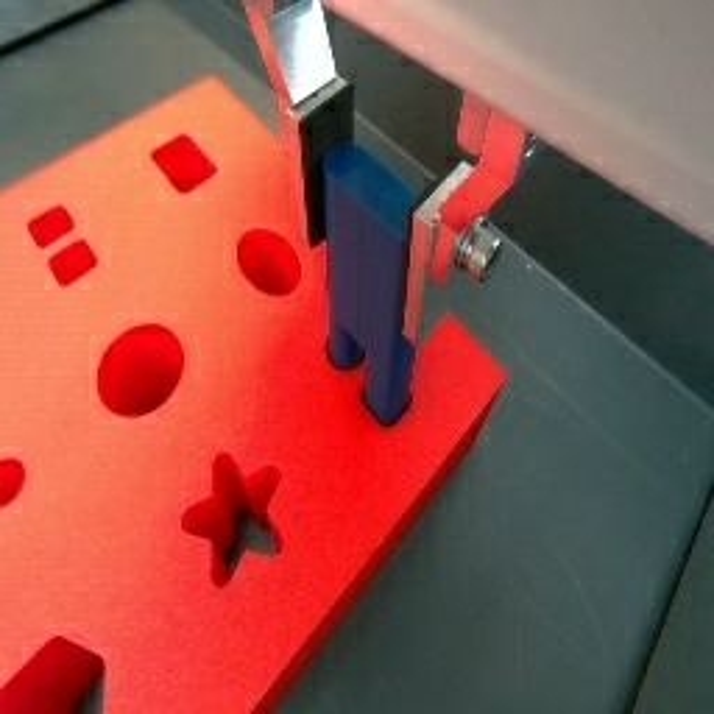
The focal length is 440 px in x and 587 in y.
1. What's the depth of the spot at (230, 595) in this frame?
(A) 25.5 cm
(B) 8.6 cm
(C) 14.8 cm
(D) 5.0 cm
(C)
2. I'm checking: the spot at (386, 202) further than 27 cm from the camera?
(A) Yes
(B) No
(B)
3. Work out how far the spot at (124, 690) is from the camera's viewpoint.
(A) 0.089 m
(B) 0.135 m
(B)
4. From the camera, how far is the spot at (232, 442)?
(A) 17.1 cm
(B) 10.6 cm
(A)
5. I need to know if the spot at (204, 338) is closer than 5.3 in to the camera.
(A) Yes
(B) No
(B)
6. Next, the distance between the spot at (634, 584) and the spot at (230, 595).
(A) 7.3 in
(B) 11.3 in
(A)
